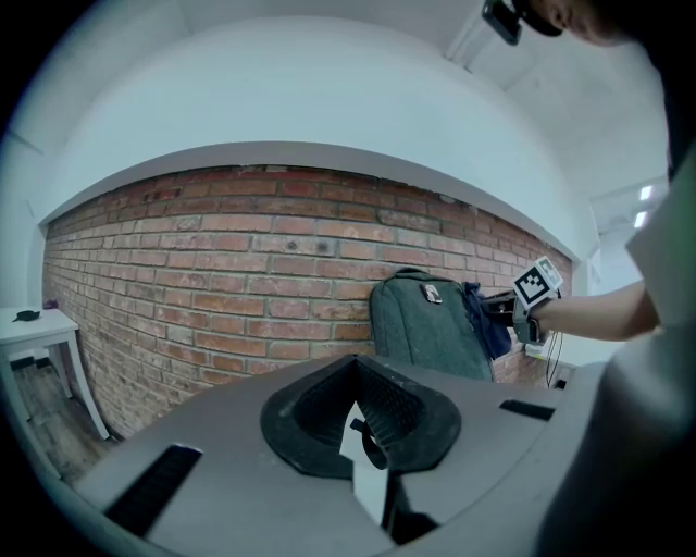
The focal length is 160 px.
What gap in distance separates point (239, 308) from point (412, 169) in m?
0.61

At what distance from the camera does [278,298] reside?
16.48 inches

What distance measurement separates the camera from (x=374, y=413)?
0.09m

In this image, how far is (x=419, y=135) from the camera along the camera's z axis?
0.35m

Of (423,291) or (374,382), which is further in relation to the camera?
(423,291)

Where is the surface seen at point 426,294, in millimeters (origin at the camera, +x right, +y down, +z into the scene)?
(192, 43, 380)

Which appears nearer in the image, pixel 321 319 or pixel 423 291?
pixel 423 291

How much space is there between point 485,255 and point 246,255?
0.86 metres

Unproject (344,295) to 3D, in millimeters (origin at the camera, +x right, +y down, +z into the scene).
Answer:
(-13, 51, 450)

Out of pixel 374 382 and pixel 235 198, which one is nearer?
pixel 374 382

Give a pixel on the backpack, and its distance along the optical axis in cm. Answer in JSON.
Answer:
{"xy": [424, 326], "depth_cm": 29.8}

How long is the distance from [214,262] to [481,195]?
859 millimetres

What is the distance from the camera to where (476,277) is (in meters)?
0.55

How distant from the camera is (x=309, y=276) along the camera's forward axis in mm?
437

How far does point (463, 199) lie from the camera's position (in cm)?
48.5

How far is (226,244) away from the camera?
15.66 inches

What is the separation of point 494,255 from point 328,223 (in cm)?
70.3

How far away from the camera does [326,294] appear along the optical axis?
0.44 metres
